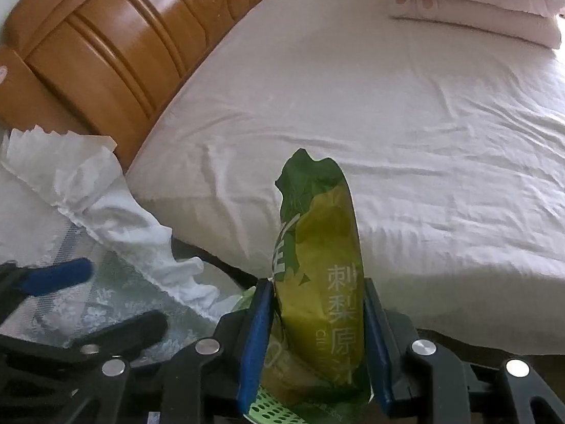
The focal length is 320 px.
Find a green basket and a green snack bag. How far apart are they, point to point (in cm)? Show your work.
Green basket: pixel (268, 411), depth ≈ 45.2 cm
Green snack bag: pixel (313, 370), depth ≈ 11.1 cm
Offset across the image ≈ 29.0 cm
Depth offset = 45.2 − 11.1 = 34.1 cm
Total distance = √(offset across the image² + depth offset²) = √(29.0² + 34.1²) = 44.8 cm
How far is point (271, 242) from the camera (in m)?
0.600
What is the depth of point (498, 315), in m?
0.497
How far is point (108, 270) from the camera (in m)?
0.342
